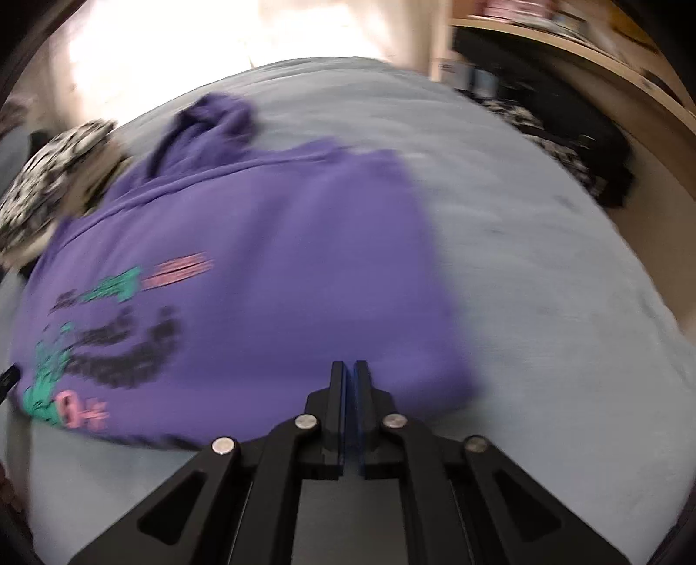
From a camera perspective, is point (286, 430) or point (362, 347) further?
point (362, 347)

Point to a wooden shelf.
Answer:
(566, 48)

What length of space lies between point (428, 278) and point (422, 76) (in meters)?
0.731

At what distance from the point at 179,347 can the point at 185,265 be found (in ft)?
0.176

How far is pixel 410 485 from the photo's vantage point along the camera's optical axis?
5.1 cm

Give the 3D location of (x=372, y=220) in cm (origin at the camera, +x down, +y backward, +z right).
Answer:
(-5.3, -17.4, 1.5)

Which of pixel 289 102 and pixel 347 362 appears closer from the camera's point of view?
pixel 347 362

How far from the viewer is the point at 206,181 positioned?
0.199 meters

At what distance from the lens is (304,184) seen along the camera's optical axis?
0.632ft

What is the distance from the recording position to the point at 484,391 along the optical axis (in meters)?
0.119

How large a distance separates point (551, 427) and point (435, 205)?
0.187 metres

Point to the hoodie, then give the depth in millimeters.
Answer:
(270,261), 152 millimeters

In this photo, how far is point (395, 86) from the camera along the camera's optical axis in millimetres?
451

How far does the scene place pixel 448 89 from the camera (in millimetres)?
461

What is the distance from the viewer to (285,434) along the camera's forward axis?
69 millimetres

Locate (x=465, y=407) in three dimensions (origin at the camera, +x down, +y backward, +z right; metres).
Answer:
(0.055, -0.116, 0.058)

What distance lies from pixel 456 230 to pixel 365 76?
1.970 feet

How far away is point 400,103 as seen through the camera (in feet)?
1.237
